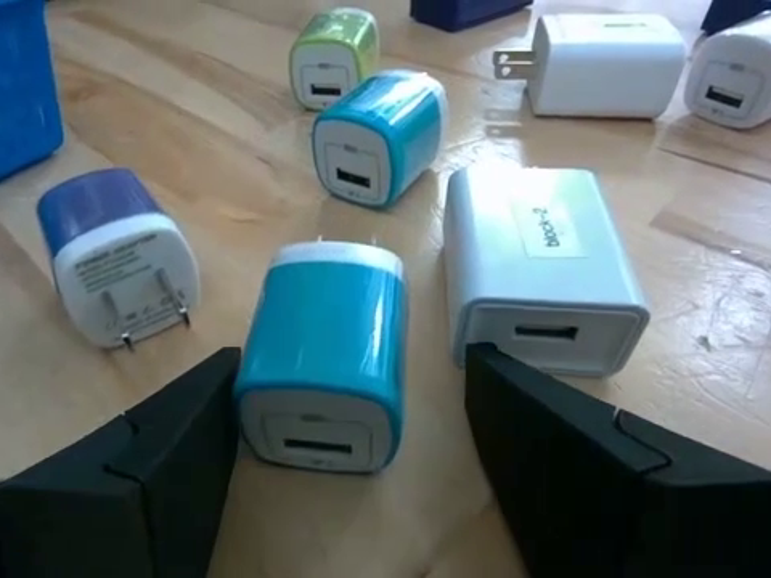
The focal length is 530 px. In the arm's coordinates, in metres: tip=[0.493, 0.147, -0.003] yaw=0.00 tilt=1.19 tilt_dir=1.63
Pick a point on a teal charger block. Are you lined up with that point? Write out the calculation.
Teal charger block: pixel (320, 382)
Spot straight below the gripper: (365, 375)
Error right in the image ≈ -0.007 m
Error up in the image ≈ -0.018 m
Image right, in the arm's axes = (cos(yaw), sin(yaw)) = (cos(0.00), sin(0.00)) = (1.000, 0.000)
Image up, in the arm's axes = (-sin(yaw), cos(yaw)) = (0.000, 1.000)
Move = error right × image right + error up × image up = -0.007 × (1.000, 0.000) + (-0.018) × (0.000, 1.000) = (-0.007, -0.018) m
Goal = tip + move = (0.493, 0.147) + (-0.007, -0.018) = (0.486, 0.129) m
Length of the move = √((-0.007)² + (-0.018)²) = 0.019 m
Lined up (within 0.02 m)? 0.019 < 0.02, so yes
